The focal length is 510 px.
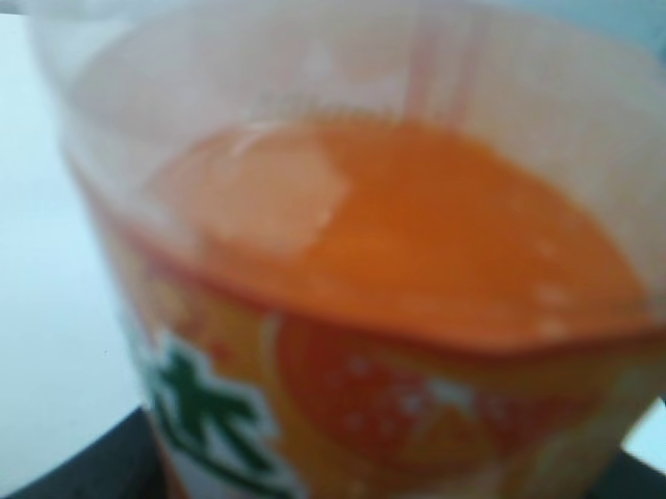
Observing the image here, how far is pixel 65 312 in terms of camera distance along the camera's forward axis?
0.222 m

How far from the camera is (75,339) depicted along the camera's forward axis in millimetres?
211

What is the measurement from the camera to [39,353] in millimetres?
203

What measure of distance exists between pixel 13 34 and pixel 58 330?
0.397 meters

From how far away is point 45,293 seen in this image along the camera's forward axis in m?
0.229

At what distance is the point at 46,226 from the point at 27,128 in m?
0.116

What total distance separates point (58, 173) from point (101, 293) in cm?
11.4

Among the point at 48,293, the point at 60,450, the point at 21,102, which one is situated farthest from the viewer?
the point at 21,102

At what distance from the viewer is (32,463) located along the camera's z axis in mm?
169

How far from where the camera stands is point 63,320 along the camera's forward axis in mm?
218

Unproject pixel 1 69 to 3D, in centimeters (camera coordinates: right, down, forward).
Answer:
(-26.8, -13.2, 41.8)

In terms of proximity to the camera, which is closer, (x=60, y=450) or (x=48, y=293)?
(x=60, y=450)

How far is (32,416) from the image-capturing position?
0.598ft

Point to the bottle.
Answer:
(364,270)

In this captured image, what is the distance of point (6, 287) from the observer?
9.04 inches

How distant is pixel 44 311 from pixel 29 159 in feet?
0.447

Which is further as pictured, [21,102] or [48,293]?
[21,102]

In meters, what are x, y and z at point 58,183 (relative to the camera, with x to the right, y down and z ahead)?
(-0.158, -0.028, 0.298)
